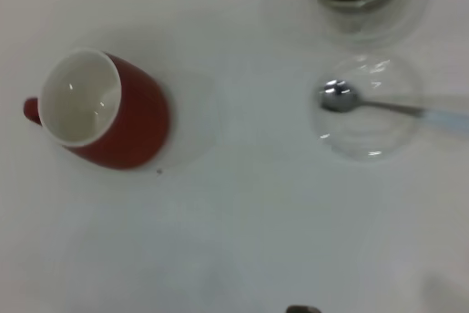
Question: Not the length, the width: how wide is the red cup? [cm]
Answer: 11.3 centimeters.

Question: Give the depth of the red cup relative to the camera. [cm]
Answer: 53.0 centimeters.

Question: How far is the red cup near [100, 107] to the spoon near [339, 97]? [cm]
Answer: 22.2 centimeters.

